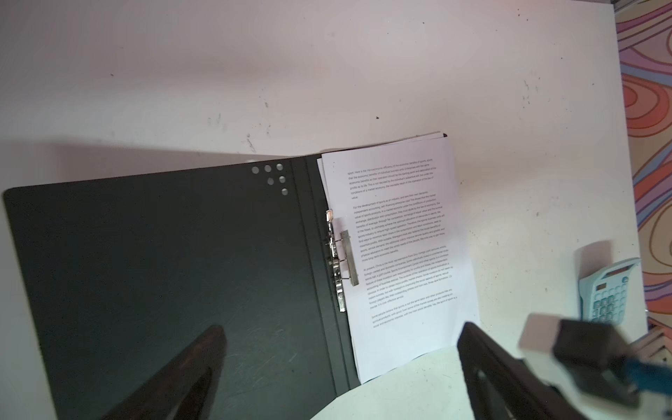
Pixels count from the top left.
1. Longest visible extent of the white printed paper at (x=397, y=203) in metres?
0.302 m
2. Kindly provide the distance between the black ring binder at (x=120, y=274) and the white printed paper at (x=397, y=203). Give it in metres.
0.343 m
